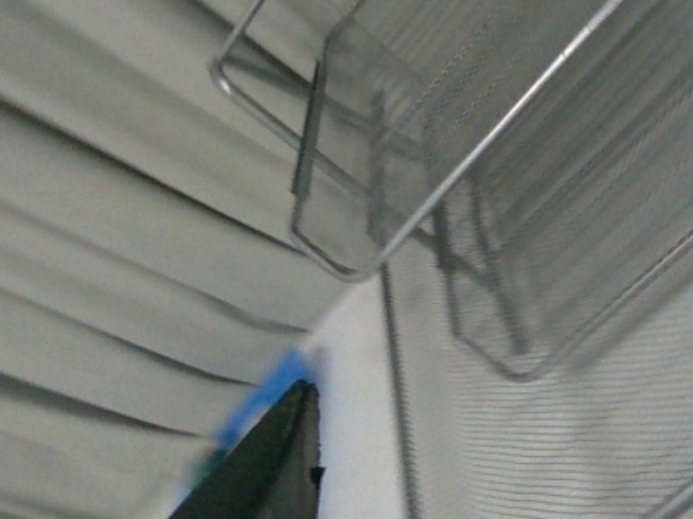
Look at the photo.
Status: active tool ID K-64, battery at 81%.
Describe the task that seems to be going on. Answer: The gripper seems to be working near a metal mesh rack, but the exact task isn't clear.
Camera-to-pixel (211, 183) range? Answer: 68.6 cm
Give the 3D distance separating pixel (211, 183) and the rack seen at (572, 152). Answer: 34.5 cm
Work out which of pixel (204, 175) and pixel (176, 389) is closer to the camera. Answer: pixel (204, 175)
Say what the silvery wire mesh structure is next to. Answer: A pale, pleated curtain
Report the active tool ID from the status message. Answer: The active tool ID is K-64.
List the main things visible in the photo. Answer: Metal mesh rack, pale curtain, white surface, blurry blue object, dark gripper part
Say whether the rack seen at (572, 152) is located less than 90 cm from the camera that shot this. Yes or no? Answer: yes
